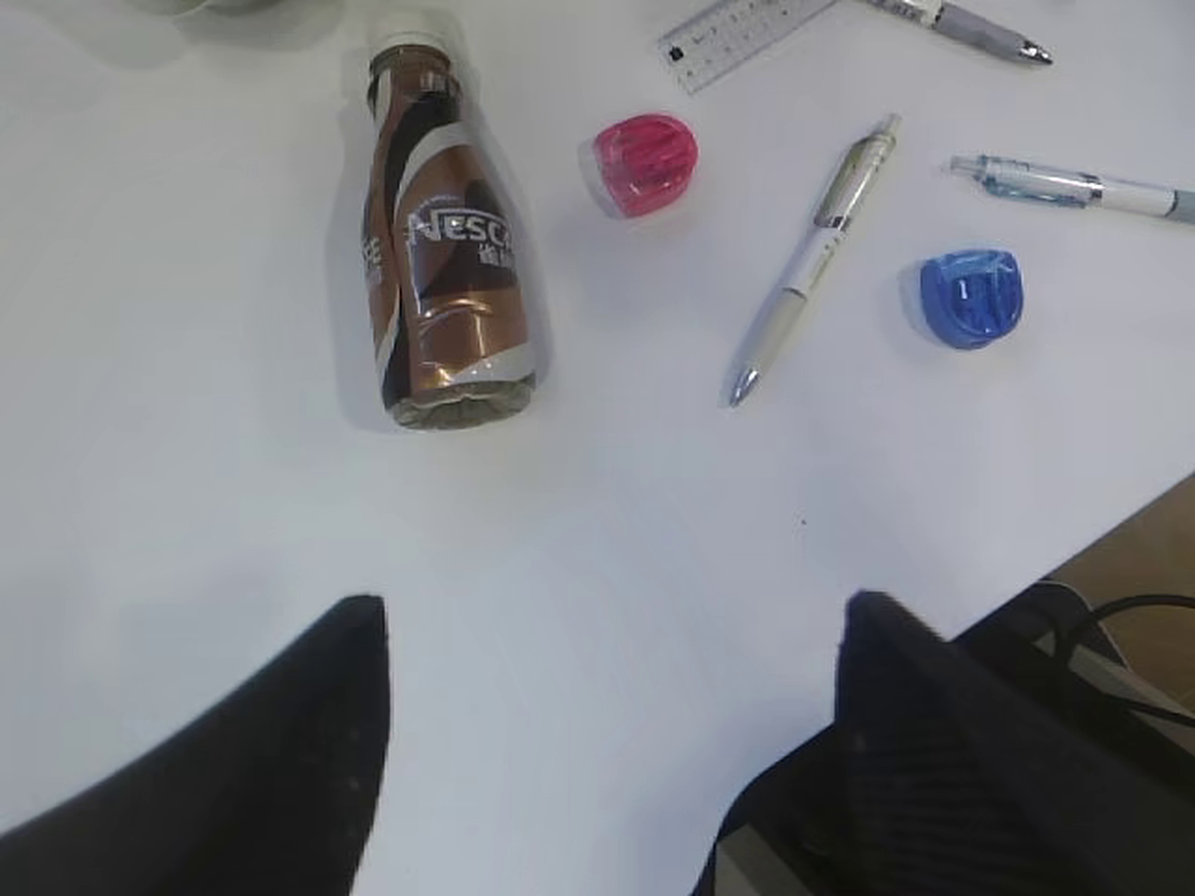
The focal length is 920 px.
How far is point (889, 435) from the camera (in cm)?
38.3
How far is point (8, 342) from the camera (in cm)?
37.6
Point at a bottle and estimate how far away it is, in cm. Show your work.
Location: (445, 297)
Opposite edges: (362, 230), (500, 207)
Span in the image = sqrt((500 - 362)^2 + (230 - 207)^2) = 140 px
True span ≈ 5.2 cm
Depth = focal length * true span / span in the image = 920 * 5.2 / 140 = 34.2 cm
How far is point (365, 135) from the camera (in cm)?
39.8
